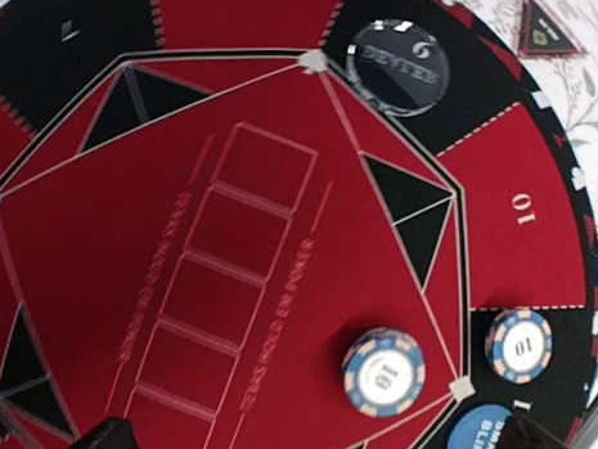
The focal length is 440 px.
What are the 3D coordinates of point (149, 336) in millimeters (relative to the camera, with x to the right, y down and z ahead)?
(-76, 57, 209)

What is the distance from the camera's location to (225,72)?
0.232 metres

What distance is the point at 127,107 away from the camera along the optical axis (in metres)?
0.224

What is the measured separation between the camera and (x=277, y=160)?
22.8 centimetres

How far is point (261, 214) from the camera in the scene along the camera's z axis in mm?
223

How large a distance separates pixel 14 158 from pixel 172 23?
12.1 cm

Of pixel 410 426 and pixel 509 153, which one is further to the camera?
pixel 509 153

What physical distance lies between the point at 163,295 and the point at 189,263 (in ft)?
0.069

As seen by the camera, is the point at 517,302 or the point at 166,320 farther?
the point at 517,302

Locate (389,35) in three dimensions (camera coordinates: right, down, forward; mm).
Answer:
(52, -112, 239)

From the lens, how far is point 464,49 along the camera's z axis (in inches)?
9.84

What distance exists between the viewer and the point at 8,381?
19.7cm

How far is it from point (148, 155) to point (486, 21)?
234 mm

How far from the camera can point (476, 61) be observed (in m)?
0.250

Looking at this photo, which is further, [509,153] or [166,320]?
[509,153]

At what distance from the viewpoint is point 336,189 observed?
0.751 feet

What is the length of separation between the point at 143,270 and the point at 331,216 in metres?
0.101

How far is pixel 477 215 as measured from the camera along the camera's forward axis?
23.6 cm

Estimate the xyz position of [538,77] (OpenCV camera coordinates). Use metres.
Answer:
(0.162, -0.100, 0.257)

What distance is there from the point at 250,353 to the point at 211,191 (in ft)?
0.278

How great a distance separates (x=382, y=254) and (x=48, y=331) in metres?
0.184
